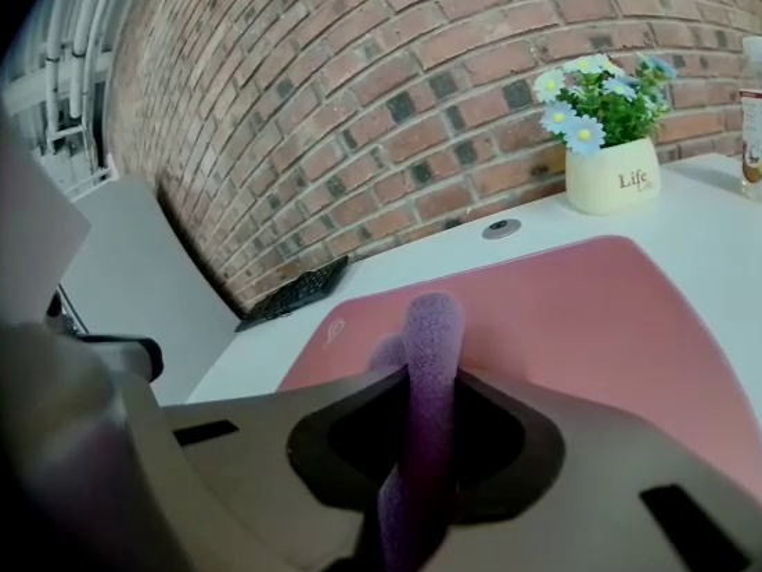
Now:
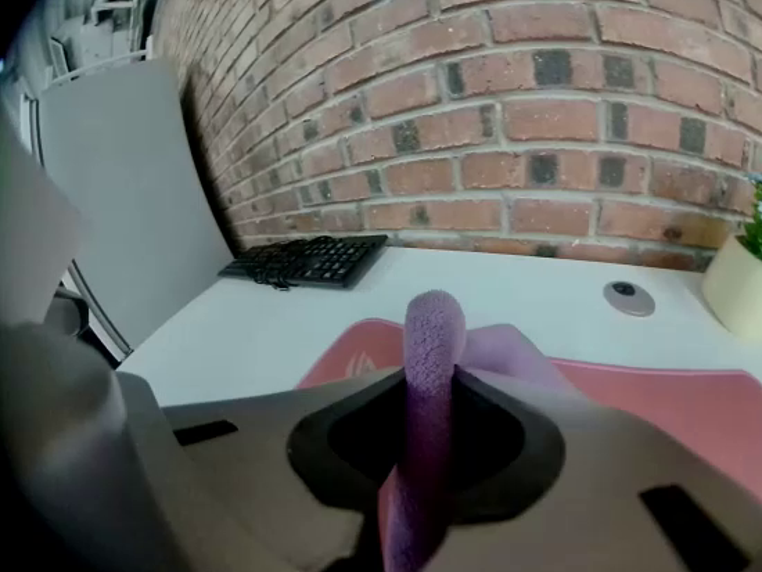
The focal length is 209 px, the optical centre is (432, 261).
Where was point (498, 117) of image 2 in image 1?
[382, 153]
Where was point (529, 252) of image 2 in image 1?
[441, 229]
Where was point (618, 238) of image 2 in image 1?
[497, 194]
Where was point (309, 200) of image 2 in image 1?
[289, 251]
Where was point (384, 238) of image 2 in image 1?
[346, 258]
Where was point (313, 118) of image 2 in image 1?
[273, 192]
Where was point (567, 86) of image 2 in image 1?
[414, 114]
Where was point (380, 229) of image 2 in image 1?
[343, 253]
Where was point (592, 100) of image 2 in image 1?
[433, 114]
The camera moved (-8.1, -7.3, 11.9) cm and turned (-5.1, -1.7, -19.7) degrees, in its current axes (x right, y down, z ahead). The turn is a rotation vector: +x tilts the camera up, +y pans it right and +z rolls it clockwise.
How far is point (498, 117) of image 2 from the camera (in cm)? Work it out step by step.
Match in image 1: (382, 153)
Lens distortion: too large to triangulate
Depth: about 21.1 cm
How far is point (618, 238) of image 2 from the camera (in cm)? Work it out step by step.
Match in image 1: (497, 194)
Lens distortion: too large to triangulate
Depth: about 22.5 cm
